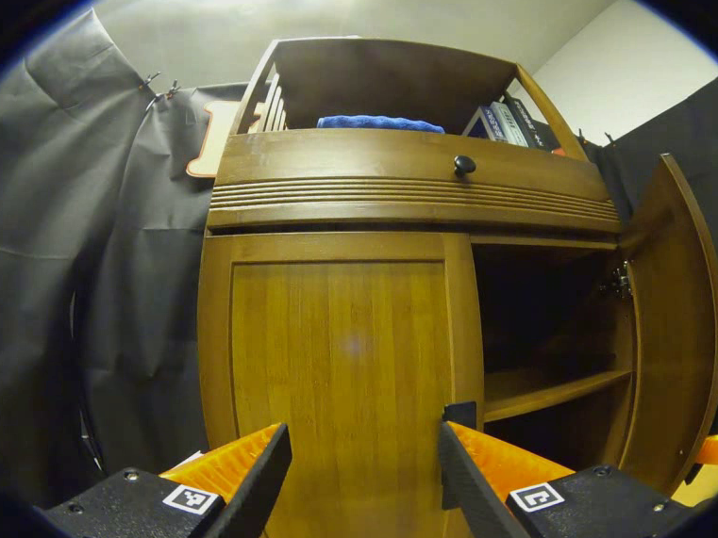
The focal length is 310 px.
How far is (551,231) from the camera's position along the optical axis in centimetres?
31.2

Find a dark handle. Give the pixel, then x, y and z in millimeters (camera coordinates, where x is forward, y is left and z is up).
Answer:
(460, 412), at (215, -85, -135)

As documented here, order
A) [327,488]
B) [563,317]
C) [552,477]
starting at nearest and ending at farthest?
[552,477] < [327,488] < [563,317]

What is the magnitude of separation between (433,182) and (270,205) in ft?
0.568

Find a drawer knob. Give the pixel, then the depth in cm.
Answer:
(463, 166), 30.1 cm

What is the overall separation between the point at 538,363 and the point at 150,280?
855 mm

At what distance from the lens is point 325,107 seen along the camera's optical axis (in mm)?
664

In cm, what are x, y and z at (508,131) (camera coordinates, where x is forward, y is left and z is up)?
(50.7, -30.2, 32.8)

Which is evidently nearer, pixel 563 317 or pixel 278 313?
pixel 278 313

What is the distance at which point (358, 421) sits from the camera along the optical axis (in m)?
0.240

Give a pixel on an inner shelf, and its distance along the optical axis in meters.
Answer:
[554,393], 0.277 meters

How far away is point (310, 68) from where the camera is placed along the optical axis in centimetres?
53.6

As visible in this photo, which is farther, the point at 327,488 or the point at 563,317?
the point at 563,317

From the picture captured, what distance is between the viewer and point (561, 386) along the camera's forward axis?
0.301m

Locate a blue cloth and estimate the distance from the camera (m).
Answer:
[379, 122], 0.363 m

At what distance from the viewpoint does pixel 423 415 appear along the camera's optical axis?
0.245m

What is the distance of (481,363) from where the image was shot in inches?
10.32

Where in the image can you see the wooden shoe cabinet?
(412, 188)

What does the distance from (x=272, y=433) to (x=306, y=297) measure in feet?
0.503

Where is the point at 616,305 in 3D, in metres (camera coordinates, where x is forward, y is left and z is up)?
(0.321, -0.379, -0.053)

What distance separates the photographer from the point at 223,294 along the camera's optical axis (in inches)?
10.05

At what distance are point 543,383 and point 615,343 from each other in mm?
136
